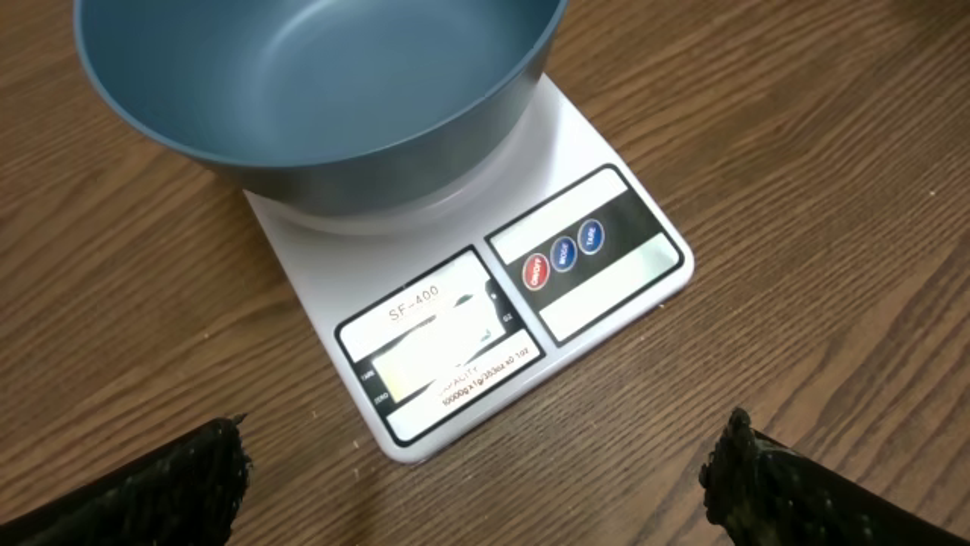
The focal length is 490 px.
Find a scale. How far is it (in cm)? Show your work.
Pixel: (463, 288)
Opposite edges: (320, 336), (625, 165)
Size in pixels = √((625 - 320)² + (336 - 165)²) = 350 px
Real size ≈ 15.0 cm
Distance = focal length × real size / size in pixels = 490 × 15.0 / 350 = 21.0 cm
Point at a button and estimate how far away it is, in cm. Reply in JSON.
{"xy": [537, 264], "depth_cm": 20.7}
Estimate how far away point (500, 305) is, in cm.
20.2
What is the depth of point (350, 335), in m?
0.198
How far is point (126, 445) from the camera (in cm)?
20.8
